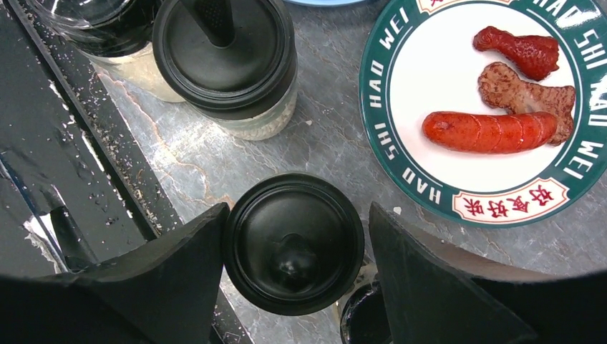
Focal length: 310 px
Query: If the photo were flipped horizontally, which side would the green-rimmed plate at (502, 190) be on, left or right?
Options: left | right
Result: left
Query: If I crop a thin strip at a time from the left side, which of the black-lidded jar at (232, 79) or the red sausage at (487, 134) stays in the picture longer?
Options: the black-lidded jar | the red sausage
Result: the red sausage
Query: If the camera had to face the red sausage squarely, which way would it rotate, right or left?
Options: left | right
Result: right
Query: When pixel columns are numbered from the right, which object has the smaller column index, the small jar at (106, 26) or the black-lidded jar at (232, 79)?
Options: the black-lidded jar | the small jar
Result: the black-lidded jar
Query: After mirroring the image left-to-right, is the green-rimmed plate at (502, 190) on the left or right side?
Options: left | right
Result: left
